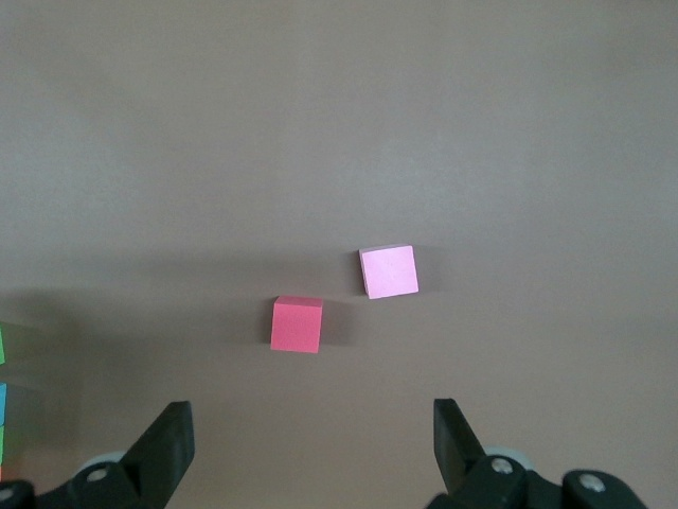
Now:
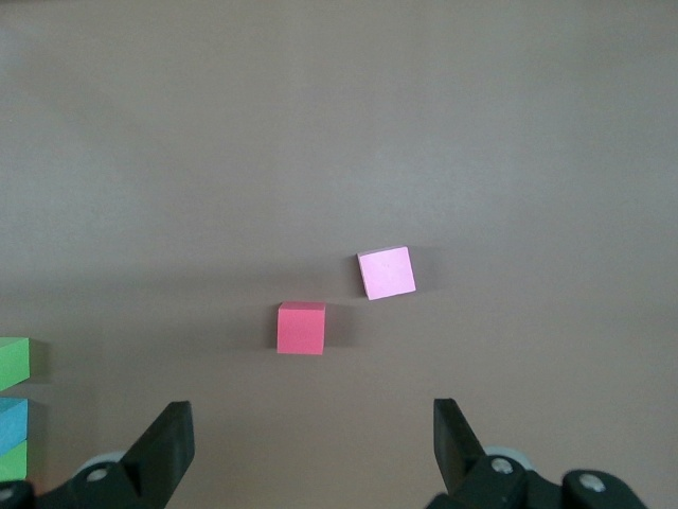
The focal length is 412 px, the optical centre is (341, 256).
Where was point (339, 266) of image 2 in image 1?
[339, 262]
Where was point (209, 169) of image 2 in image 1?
[208, 152]
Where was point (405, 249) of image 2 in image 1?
[409, 248]
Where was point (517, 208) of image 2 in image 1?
[527, 211]
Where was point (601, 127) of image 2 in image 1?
[619, 132]
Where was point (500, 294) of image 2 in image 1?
[504, 299]
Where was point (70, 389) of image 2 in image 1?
[52, 375]
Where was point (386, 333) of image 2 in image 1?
[384, 333]
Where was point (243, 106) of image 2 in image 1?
[247, 88]
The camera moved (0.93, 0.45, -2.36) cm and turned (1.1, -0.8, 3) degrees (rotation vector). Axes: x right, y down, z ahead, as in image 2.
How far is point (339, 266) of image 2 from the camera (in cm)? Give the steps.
Same point in image 1: (339, 262)
Lens distortion: small
Without the rotation = (339, 262) rotated by (-1.1, 0.8, -3) degrees = (345, 270)
Disparity in x = 345 - 339 = 6 px, too small to triangulate
Estimated depth ~ 58.9 cm
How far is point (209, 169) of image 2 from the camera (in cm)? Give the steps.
Same point in image 1: (208, 152)
Lens distortion: small
Without the rotation = (208, 152) rotated by (-1.1, 0.8, -3) degrees = (210, 168)
Disparity in x = 210 - 209 = 1 px, too small to triangulate
Estimated depth ~ 57.8 cm
